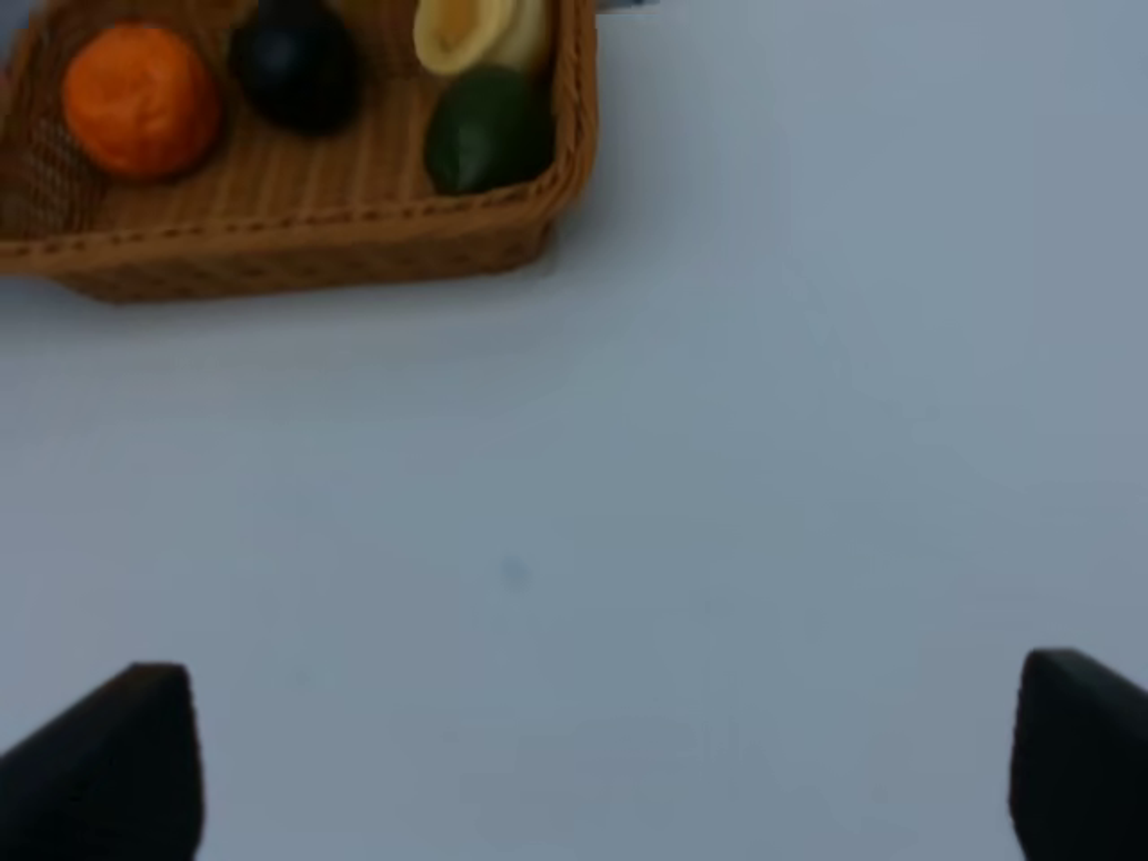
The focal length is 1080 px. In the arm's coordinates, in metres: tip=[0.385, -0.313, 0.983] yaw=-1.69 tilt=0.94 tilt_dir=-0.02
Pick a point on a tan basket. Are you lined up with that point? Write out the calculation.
Tan basket: at (269, 241)
Going straight down, the gripper lands: below the picture
Error right in the picture ≈ -0.159 m
Error up in the picture ≈ 0.272 m
Picture right, in the arm's axes = (cos(yaw), sin(yaw)) = (cos(-1.69), sin(-1.69)) = (-0.119, -0.993)
Picture up, in the arm's axes = (-sin(yaw), cos(yaw)) = (0.993, -0.119)
Move = error right * picture right + error up * picture up = -0.159 * (-0.119, -0.993) + 0.272 * (0.993, -0.119) = (0.289, 0.126) m
Goal = tip + move = (0.385, -0.313) + (0.289, 0.126) = (0.674, -0.187) m
Length of the move = sqrt(0.289^2 + 0.126^2) = 0.315 m
Lined up (within 0.02 m)? 0.315 >= 0.02, so no
